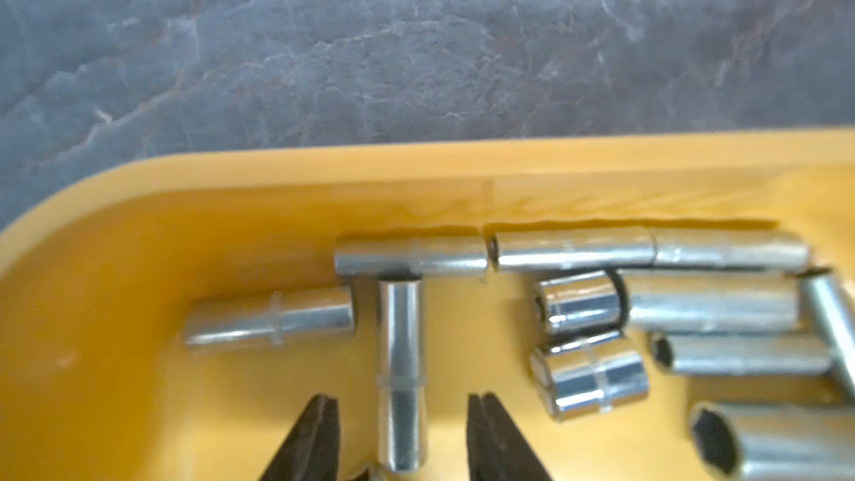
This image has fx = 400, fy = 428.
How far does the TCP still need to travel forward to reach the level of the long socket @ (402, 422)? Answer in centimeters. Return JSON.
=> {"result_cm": 0.9}
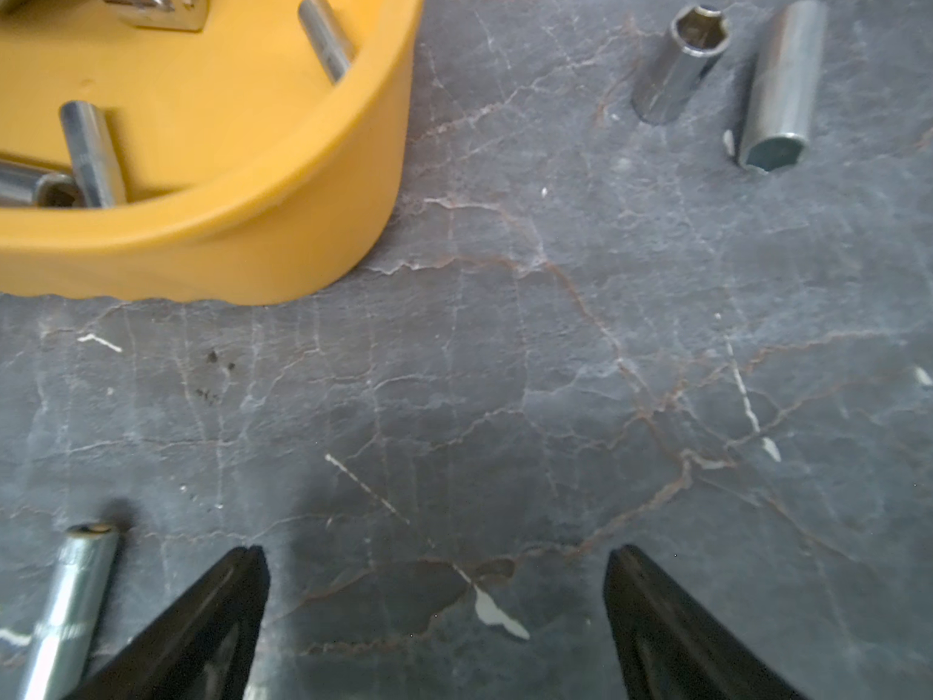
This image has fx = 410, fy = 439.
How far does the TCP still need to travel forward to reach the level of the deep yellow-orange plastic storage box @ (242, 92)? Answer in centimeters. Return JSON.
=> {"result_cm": 9.5}
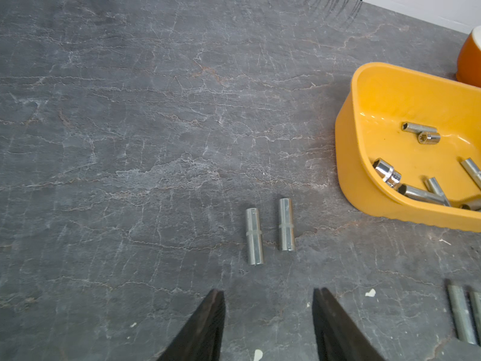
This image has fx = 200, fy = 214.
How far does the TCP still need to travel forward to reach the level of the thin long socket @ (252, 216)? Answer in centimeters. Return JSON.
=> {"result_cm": 9.5}
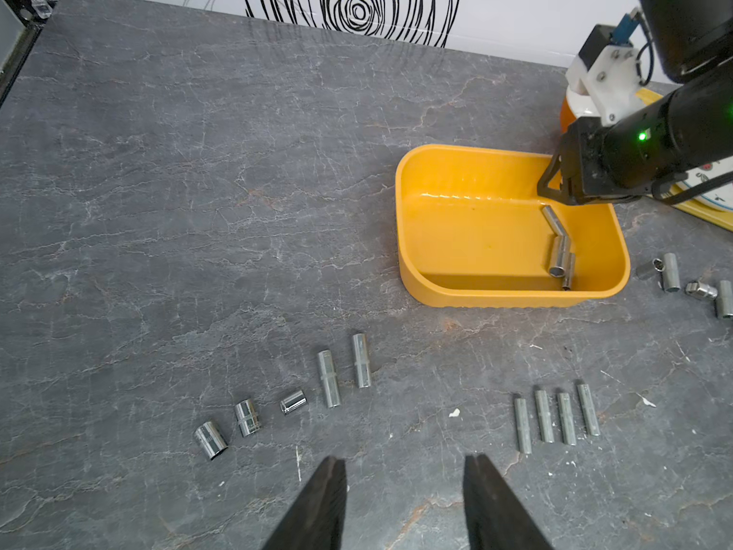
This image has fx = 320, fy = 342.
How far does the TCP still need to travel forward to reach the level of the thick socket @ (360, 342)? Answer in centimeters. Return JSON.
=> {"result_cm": 19.1}
